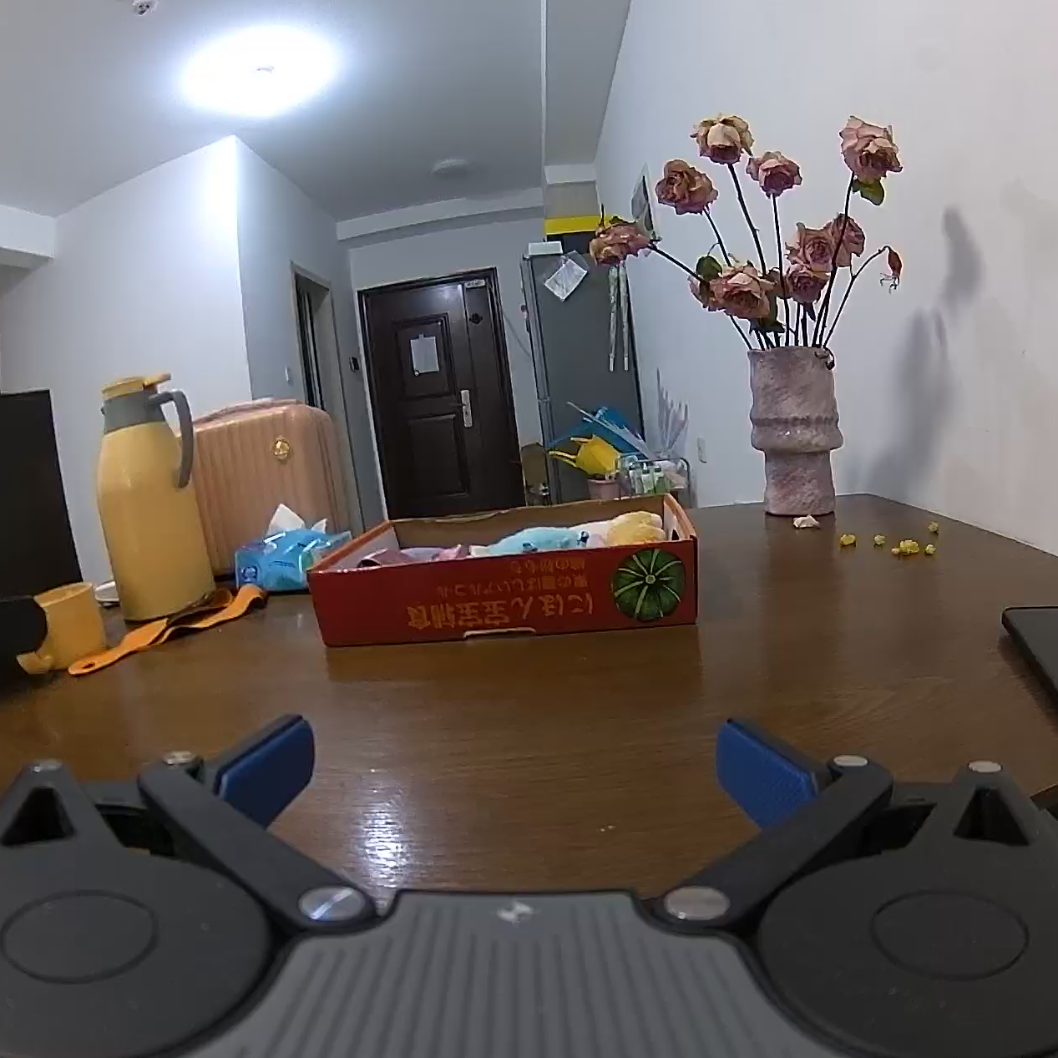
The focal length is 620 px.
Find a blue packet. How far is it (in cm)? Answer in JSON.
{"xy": [276, 562], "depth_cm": 72.3}
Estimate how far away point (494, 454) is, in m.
4.984
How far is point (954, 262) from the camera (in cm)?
57.4
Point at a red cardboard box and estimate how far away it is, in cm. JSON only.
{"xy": [532, 592], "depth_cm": 48.6}
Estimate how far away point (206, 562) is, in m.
0.746
